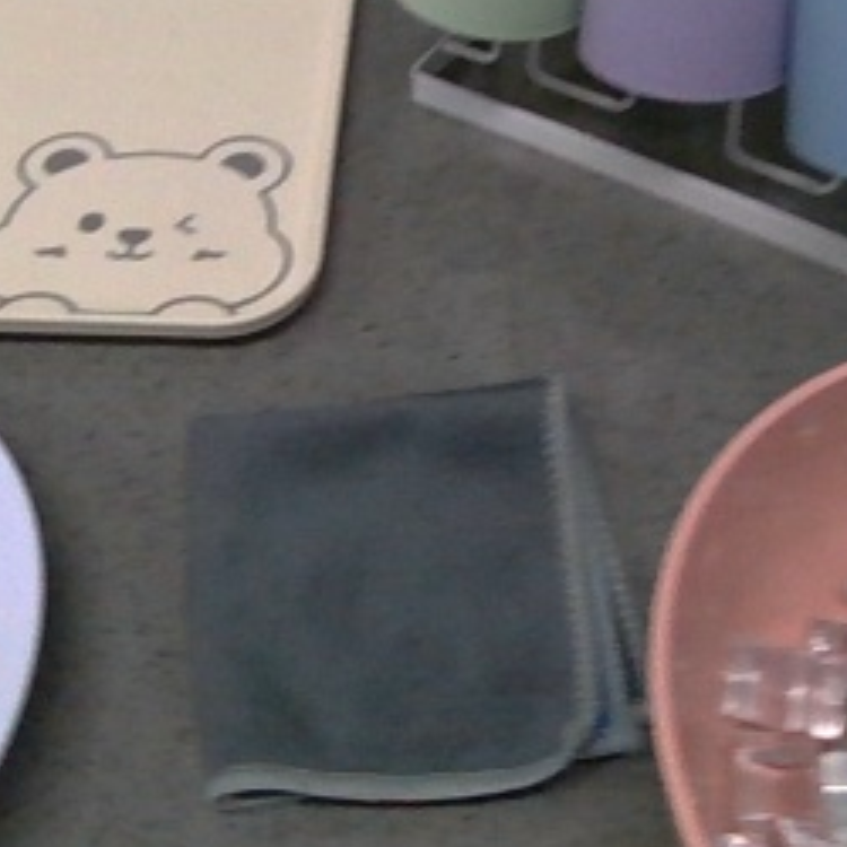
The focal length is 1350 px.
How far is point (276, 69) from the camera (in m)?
0.565
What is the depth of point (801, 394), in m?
0.310
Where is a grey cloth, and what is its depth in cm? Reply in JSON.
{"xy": [415, 618], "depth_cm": 37.5}
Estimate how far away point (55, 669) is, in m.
0.377
